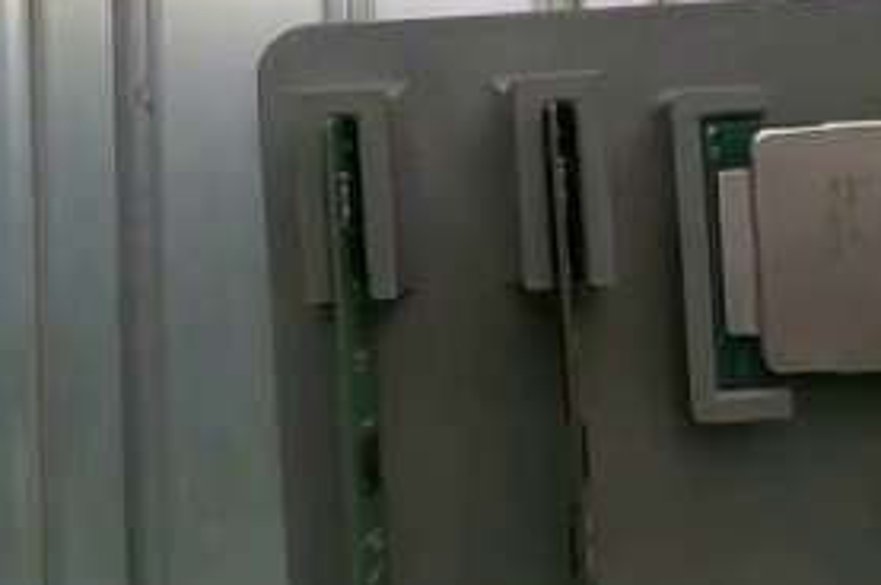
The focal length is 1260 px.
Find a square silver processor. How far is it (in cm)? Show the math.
Position in the image: (860, 205)
Endpoints: (859, 126), (871, 371)
Size in the image = sqrt((871 - 859)^2 + (371 - 126)^2) = 245 px
Physical size ≈ 4.2 cm
Depth = focal length * physical size / size in the image = 1260 * 4.2 / 245 = 21.6 cm
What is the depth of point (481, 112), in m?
0.230
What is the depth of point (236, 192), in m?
0.233
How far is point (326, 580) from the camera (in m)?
0.227
